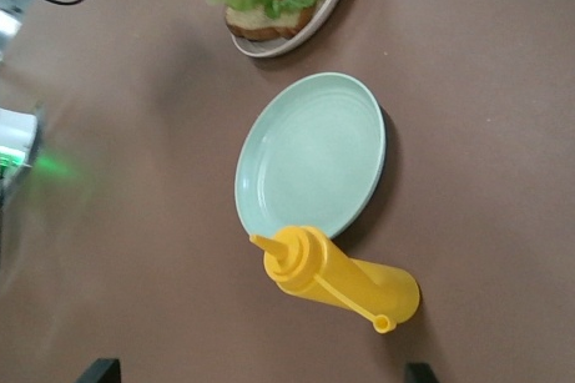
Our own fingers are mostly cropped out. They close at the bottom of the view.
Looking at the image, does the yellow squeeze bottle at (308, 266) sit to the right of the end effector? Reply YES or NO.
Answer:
YES
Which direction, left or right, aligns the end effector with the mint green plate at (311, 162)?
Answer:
right
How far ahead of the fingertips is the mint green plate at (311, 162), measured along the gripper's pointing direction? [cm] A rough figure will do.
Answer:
36 cm
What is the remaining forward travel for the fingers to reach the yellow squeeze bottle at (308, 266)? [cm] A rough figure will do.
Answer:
15 cm
